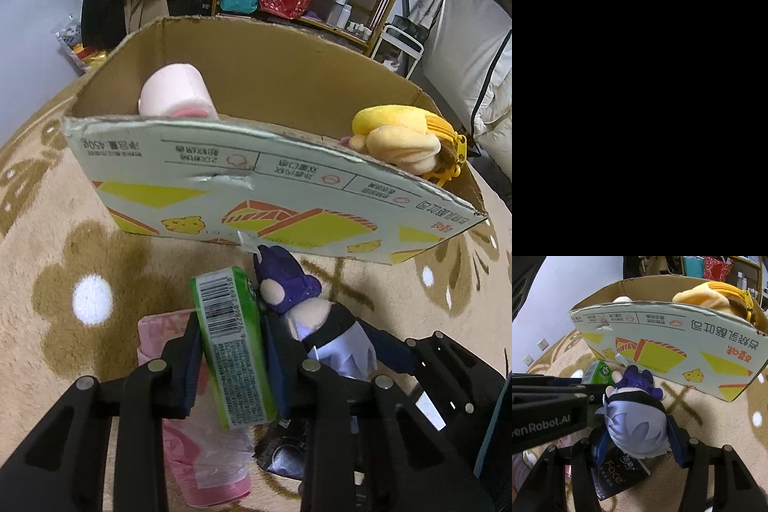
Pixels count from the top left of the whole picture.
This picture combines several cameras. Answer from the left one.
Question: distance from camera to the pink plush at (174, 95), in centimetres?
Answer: 11.2 cm.

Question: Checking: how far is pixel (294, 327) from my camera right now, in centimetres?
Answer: 11.7 cm.

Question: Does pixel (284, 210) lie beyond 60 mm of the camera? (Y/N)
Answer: Y.

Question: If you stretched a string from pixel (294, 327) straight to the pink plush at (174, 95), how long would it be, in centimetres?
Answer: 14.4 cm.

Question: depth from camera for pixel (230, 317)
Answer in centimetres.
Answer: 10.4 cm.

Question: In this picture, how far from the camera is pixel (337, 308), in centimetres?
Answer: 12.4 cm.

